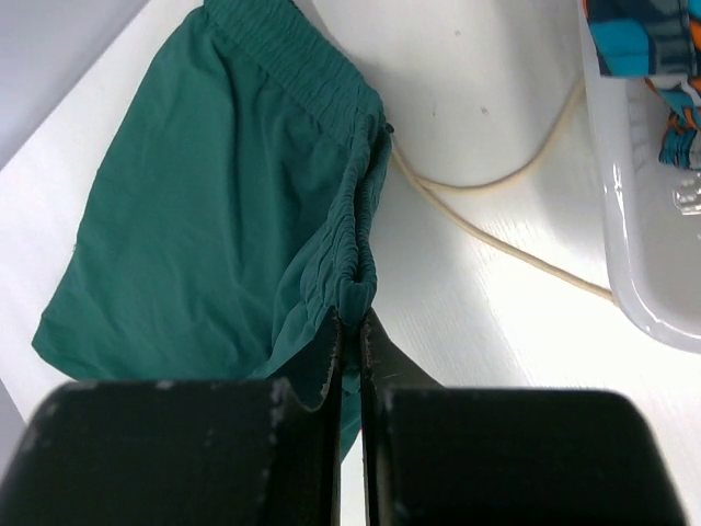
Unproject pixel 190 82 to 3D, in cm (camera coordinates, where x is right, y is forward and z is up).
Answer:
(-13.6, 35.5, 15.5)

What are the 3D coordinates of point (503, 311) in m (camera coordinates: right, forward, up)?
(0.119, 0.331, -0.035)

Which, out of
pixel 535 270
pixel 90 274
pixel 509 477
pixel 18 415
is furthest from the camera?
pixel 18 415

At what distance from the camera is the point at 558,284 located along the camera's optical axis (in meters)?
0.309

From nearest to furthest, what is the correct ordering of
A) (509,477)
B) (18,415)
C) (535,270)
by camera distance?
(509,477), (535,270), (18,415)

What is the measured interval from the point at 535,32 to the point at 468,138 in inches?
3.10

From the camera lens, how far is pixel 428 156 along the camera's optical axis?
32.7cm

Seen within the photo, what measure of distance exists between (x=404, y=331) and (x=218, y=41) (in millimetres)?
284

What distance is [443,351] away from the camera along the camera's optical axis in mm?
359

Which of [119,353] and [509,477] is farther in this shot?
[119,353]

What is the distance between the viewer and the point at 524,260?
31.5 cm

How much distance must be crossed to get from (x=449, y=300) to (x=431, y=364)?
0.200 ft

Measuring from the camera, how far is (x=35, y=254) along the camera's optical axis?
1.868ft

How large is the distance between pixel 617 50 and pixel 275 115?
0.251 meters

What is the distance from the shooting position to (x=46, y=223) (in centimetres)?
54.2

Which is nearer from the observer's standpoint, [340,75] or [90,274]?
[340,75]

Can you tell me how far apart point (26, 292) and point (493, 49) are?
0.668 meters

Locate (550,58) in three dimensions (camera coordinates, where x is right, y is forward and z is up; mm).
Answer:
(132, 278, 138)

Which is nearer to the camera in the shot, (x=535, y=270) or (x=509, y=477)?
(x=509, y=477)

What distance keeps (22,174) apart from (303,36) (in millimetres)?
421

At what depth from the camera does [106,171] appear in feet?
1.392

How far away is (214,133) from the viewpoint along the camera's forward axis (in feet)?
1.197

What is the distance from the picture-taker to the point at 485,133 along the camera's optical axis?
306mm
